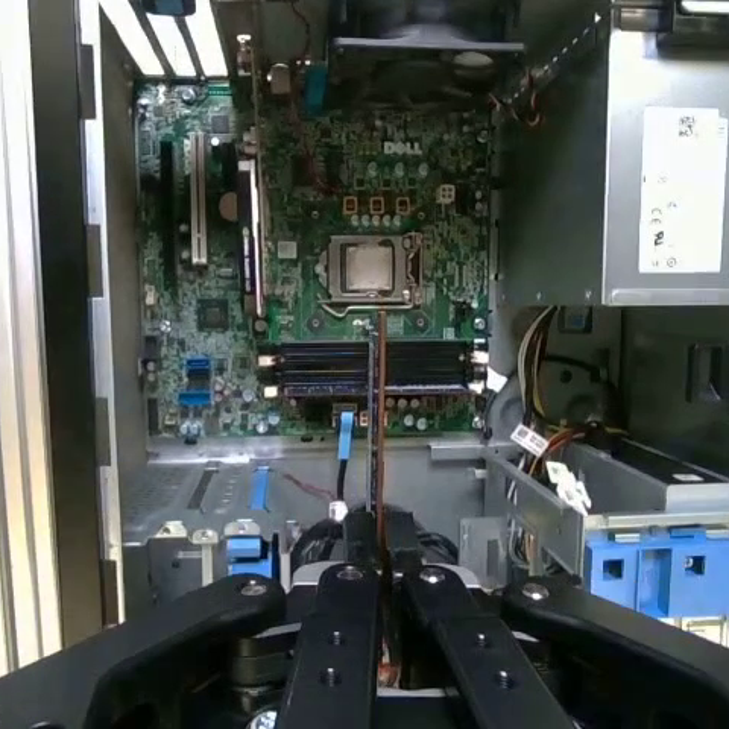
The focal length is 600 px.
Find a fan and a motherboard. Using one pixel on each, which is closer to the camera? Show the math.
Fan: pixel (398, 52), depth ≈ 28.3 cm
Motherboard: pixel (368, 201), depth ≈ 42.0 cm
Comparison: 28.3 < 42.0
Closer: fan
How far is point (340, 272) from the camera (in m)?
0.418
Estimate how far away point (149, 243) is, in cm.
41.0
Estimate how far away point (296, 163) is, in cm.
41.4
